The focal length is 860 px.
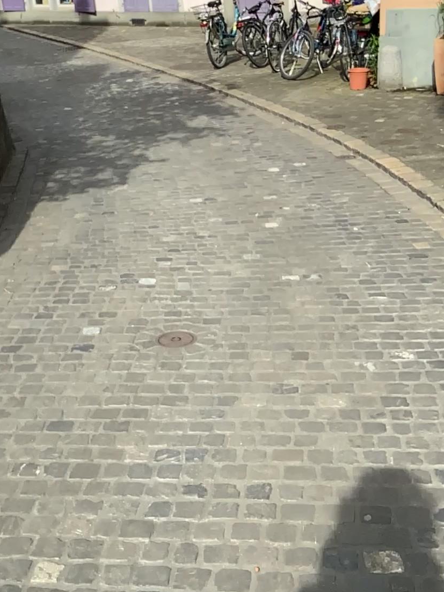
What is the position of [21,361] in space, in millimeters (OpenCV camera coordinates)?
(-860, 283, 3666)

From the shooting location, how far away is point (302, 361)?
3.58 metres

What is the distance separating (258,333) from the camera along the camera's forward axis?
12.7 ft

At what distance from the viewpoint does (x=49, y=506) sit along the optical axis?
105 inches

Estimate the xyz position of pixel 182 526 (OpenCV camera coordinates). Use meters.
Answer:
(-0.12, 0.67, 2.55)

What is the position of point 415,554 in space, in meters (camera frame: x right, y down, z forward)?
(0.51, 0.69, 2.39)

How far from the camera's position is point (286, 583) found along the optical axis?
2.31 meters

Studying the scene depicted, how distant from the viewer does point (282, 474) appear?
2.79m

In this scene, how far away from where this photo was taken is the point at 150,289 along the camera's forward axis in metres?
4.44

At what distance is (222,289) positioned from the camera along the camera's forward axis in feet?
14.5

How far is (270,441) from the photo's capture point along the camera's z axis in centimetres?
298

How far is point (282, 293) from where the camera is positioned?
434 cm
